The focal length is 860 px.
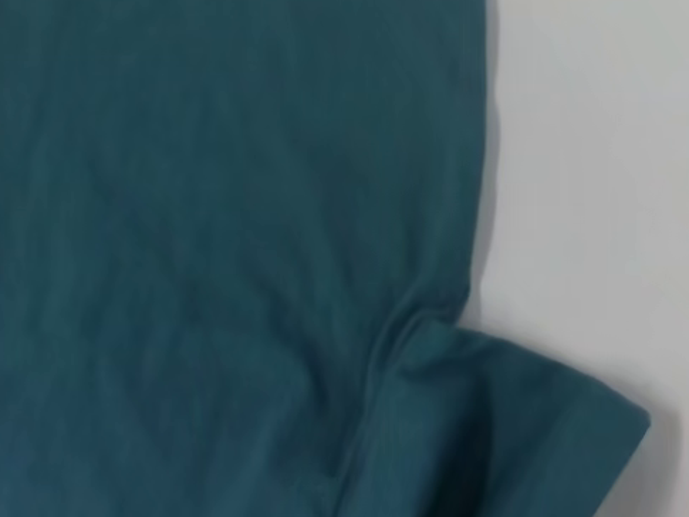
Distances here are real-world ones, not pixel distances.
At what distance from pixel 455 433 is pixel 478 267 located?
2.25 inches

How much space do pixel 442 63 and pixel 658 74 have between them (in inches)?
3.08

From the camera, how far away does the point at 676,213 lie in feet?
0.936

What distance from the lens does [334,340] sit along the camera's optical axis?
10.89 inches

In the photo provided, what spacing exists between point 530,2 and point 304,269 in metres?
0.139

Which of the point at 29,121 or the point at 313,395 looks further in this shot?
the point at 29,121

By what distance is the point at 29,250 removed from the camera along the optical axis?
30.6 cm

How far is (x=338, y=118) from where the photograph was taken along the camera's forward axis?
315 mm

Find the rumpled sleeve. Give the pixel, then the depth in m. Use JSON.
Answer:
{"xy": [526, 449], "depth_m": 0.256}

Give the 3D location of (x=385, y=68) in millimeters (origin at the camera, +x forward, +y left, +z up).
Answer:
(323, -15, 71)

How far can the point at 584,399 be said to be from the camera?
25.9 cm

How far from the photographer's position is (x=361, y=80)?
1.055 feet

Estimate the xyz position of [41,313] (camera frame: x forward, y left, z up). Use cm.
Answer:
(29.4, 10.1, -1.8)

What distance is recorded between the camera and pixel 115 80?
0.335 meters

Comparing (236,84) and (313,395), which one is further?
(236,84)

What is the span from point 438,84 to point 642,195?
0.084 metres

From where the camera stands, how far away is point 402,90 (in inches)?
12.50
